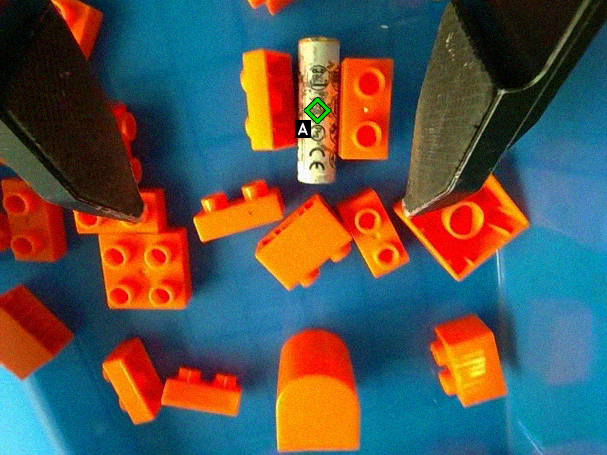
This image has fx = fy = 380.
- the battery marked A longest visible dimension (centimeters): 5
